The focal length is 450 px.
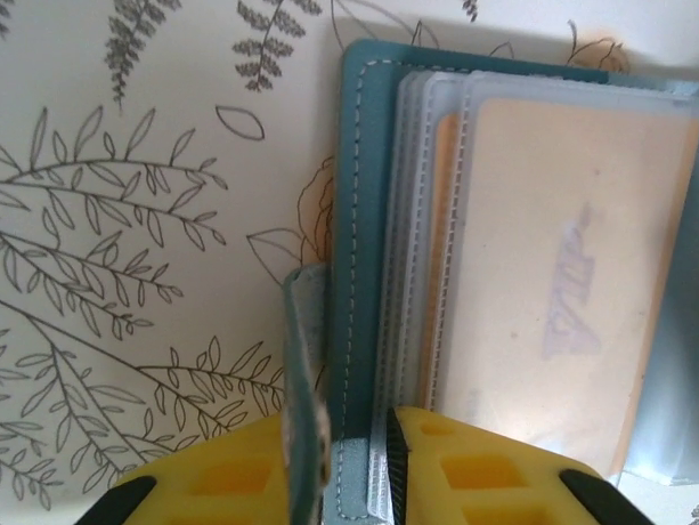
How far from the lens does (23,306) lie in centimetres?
7.6

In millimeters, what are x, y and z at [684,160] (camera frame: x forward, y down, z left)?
(91, -21, -70)

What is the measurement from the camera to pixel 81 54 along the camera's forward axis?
7.1cm

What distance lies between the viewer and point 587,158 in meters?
0.084

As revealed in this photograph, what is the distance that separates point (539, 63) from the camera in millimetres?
92

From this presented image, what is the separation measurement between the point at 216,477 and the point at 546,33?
0.105m

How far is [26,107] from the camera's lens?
7.0 cm

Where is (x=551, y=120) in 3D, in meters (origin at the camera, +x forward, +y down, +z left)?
(0.080, -0.026, -0.037)

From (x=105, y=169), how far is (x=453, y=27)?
0.070m

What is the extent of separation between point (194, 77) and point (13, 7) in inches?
1.06

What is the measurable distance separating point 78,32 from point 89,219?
30mm

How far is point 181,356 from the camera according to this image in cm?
8.6

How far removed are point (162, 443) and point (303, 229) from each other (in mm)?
52

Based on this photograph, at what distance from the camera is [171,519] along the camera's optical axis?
0.054m

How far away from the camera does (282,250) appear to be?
87mm

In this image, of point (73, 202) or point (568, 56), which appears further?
point (568, 56)

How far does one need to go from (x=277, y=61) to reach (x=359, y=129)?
19 mm

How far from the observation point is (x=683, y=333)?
10.7 centimetres

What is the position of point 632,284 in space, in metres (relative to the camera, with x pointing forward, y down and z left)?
(0.095, 0.005, -0.061)
